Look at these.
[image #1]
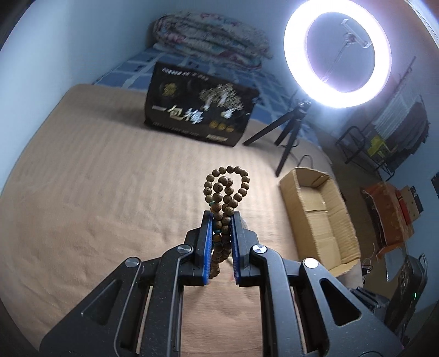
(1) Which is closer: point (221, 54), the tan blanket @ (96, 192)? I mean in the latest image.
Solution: The tan blanket @ (96, 192)
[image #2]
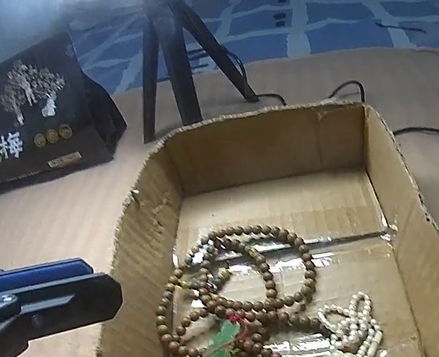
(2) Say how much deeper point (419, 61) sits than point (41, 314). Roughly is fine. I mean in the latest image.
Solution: 32 cm
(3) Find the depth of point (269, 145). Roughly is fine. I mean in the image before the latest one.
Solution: 50 cm
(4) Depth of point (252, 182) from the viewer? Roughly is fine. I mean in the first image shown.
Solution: 38 cm
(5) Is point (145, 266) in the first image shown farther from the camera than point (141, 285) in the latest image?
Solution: No
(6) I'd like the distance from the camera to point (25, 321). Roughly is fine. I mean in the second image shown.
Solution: 12 cm
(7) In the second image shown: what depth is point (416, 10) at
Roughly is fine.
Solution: 63 cm
